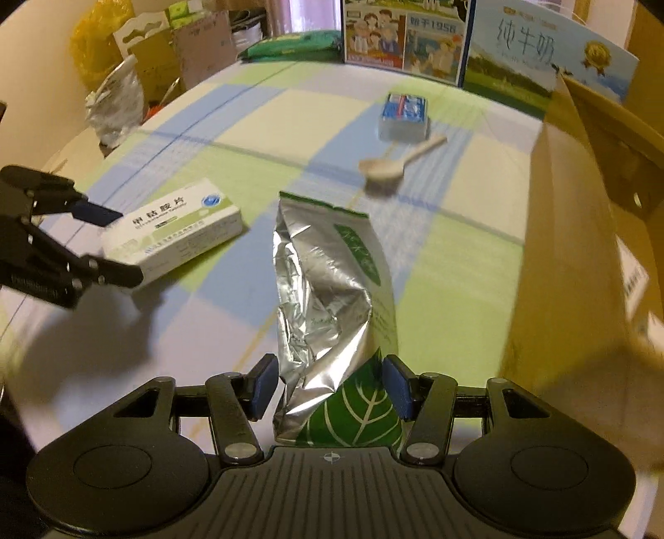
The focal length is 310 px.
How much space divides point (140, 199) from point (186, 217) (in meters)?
0.127

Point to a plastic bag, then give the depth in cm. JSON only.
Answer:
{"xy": [112, 108], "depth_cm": 78.9}

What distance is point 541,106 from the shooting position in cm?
35.3

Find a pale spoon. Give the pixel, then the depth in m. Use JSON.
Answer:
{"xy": [384, 168], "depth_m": 0.291}

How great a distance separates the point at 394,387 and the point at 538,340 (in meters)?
0.095

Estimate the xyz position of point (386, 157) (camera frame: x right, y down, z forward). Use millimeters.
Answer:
(60, -140, 311)

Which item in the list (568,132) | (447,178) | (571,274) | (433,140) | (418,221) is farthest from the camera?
(433,140)

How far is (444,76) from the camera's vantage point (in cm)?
41.1

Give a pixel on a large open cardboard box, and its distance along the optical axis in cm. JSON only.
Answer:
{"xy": [581, 249], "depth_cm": 11.5}

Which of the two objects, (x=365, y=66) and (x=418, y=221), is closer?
(x=418, y=221)

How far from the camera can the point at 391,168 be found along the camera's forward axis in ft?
0.961

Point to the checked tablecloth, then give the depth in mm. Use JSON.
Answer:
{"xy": [233, 125], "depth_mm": 369}

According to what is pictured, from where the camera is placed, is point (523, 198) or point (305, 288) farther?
point (523, 198)

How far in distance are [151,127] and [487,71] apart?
550mm

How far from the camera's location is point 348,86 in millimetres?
415

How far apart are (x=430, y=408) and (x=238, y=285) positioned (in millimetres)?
190

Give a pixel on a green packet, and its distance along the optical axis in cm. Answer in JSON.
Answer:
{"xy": [291, 44], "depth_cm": 46.2}

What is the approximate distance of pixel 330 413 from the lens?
0.111 metres

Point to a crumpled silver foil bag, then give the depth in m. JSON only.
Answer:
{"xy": [328, 290], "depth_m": 0.130}

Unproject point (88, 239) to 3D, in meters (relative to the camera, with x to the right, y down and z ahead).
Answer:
(-0.277, -0.054, 0.272)

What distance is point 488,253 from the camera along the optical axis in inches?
9.51

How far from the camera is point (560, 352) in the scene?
0.354 feet

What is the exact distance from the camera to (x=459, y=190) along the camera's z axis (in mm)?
282
